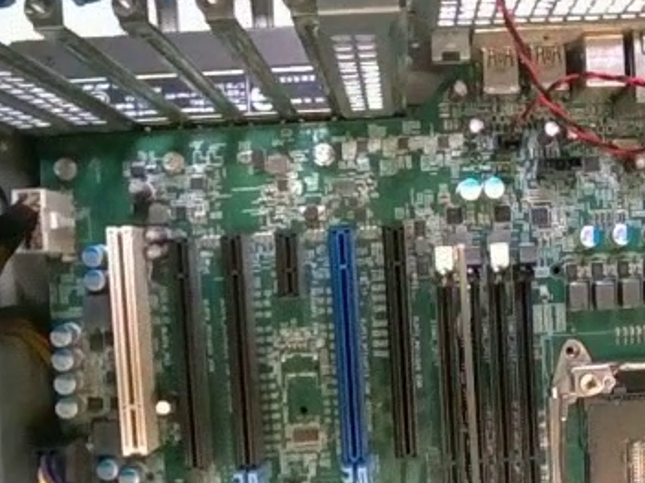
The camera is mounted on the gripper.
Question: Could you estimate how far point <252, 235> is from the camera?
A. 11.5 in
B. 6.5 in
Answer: A.

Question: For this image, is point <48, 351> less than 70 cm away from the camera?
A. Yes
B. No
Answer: A.

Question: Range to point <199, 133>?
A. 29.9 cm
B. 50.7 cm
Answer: A.

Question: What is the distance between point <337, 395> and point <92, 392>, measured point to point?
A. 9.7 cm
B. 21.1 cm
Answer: A.

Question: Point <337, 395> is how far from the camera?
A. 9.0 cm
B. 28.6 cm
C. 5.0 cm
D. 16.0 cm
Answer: B.

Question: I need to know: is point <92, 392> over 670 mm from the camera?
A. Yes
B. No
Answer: B.

